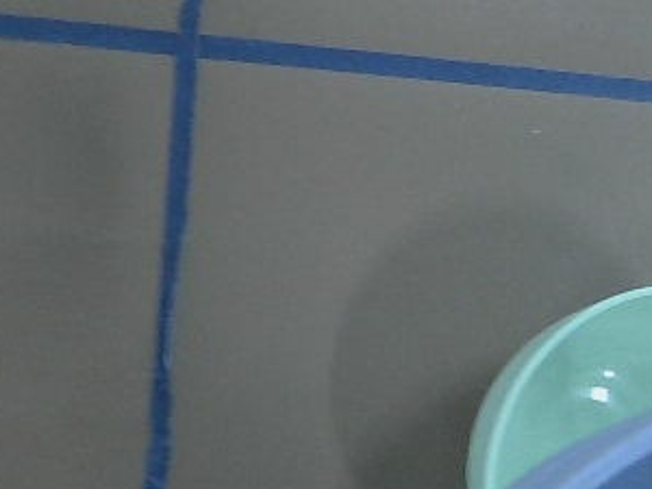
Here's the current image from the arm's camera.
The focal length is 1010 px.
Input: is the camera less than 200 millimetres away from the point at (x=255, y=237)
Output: no
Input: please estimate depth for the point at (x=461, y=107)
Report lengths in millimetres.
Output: 442 millimetres
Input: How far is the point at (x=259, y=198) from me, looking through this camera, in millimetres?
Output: 419 millimetres
